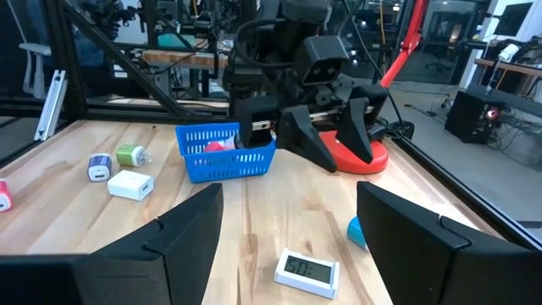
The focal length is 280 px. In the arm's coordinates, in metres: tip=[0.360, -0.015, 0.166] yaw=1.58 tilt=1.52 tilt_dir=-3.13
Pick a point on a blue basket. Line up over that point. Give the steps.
Blue basket: at (217, 165)
Spot straight below the gripper: below the image
Gap right in the image: about -0.083 m
Gap up in the image: about 0.280 m
Image right, in the arm's axes = (cos(yaw), sin(yaw)) = (cos(1.58), sin(1.58)) = (-0.009, 1.000)
Image up, in the arm's axes = (-sin(yaw), cos(yaw)) = (-1.000, -0.009)
Move = gap right * image right + gap up * image up = -0.083 * (-0.009, 1.000) + 0.280 * (-1.000, -0.009) = (-0.279, -0.086) m
New position = tip + move = (0.360, -0.015) + (-0.279, -0.086) = (0.081, -0.101) m
Length of the move = sqrt((-0.279)^2 + (-0.086)^2) = 0.292 m
Lined up to begin with (within 0.02 m)? 0.292 >= 0.02, so no
